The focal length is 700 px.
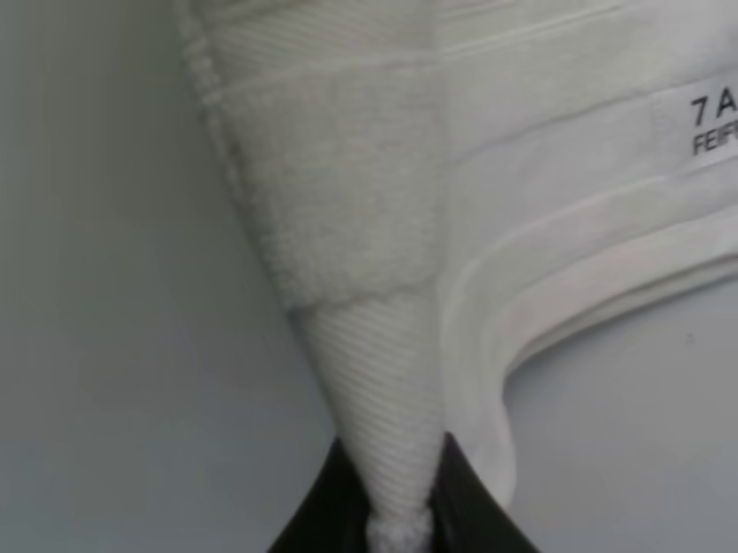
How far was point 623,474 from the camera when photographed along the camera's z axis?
0.298 m

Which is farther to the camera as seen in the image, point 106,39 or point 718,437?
point 718,437

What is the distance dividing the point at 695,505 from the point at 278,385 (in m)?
0.193

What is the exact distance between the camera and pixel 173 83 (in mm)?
221

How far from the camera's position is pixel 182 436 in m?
0.260

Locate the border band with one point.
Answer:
(381, 448)

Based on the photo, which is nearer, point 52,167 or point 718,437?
point 52,167

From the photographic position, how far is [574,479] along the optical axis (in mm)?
295

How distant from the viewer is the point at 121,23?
21.4cm

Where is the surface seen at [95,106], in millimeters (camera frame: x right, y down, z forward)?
(-86, -54, 220)

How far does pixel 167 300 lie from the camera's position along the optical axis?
9.56 inches

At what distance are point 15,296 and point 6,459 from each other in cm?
6.3

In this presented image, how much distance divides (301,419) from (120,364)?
0.224 ft

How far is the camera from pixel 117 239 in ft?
0.767

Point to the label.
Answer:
(713, 121)

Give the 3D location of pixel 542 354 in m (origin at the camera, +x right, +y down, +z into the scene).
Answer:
(0.065, 0.029, 0.269)

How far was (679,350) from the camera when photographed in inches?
11.01

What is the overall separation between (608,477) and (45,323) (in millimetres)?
228
